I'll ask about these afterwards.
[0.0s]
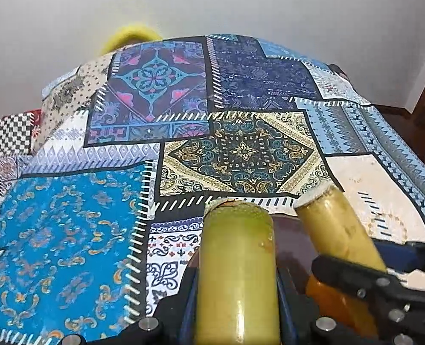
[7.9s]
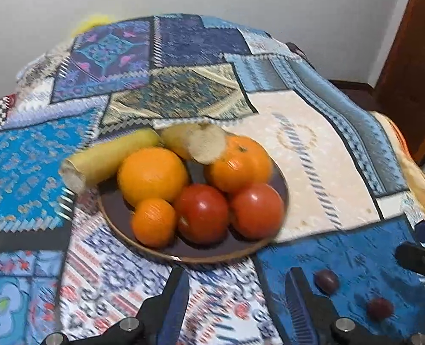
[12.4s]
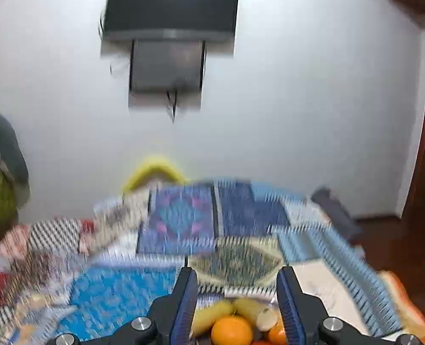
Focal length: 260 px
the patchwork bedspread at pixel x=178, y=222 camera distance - 69.6 centimetres.
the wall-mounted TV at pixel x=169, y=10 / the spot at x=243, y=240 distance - 126.0 centimetres.
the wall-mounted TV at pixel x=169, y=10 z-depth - 122.9 centimetres.
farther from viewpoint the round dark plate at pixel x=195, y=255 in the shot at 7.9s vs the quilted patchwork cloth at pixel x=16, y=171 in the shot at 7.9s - The quilted patchwork cloth.
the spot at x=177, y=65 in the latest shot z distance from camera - 132.5 centimetres.
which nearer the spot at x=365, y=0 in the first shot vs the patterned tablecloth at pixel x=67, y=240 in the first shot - The patterned tablecloth at pixel x=67, y=240 in the first shot.
